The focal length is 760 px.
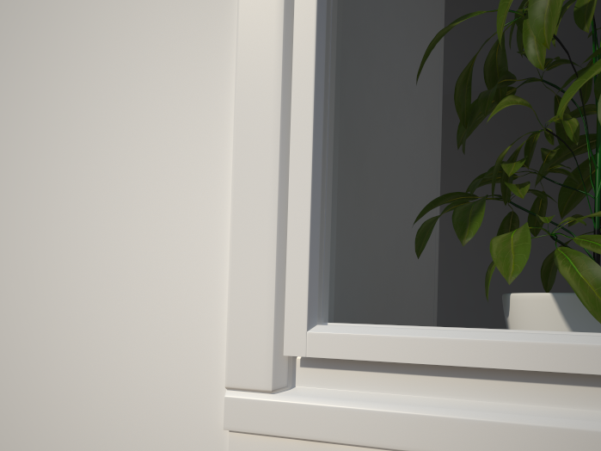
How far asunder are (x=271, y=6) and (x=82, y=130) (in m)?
0.20

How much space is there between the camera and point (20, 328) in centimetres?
68

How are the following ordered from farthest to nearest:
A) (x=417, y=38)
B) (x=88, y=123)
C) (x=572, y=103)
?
(x=572, y=103)
(x=417, y=38)
(x=88, y=123)

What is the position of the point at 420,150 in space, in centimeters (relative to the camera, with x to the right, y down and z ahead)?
(18, -11, 116)

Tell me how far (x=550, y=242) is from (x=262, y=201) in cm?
507

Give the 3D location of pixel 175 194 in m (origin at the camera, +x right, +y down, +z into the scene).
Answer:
(-0.10, -0.03, 0.62)

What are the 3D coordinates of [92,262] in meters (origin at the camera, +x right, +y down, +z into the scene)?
(-0.18, 0.03, 0.65)

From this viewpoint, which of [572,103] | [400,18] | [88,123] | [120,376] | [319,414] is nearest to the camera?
[319,414]

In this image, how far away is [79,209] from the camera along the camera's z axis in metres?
0.66

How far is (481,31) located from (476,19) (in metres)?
0.19

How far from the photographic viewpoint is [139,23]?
0.66m

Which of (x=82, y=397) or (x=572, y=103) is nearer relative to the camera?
(x=82, y=397)

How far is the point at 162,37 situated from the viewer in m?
0.64

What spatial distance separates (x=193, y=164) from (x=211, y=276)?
0.09m

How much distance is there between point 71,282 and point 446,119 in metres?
5.32

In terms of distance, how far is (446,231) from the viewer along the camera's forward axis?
223 inches

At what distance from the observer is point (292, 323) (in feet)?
1.83

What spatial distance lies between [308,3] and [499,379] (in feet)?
1.00

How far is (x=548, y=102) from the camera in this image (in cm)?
546

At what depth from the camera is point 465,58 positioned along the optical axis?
4.99 meters

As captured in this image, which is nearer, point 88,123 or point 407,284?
point 88,123

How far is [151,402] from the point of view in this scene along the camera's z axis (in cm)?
61
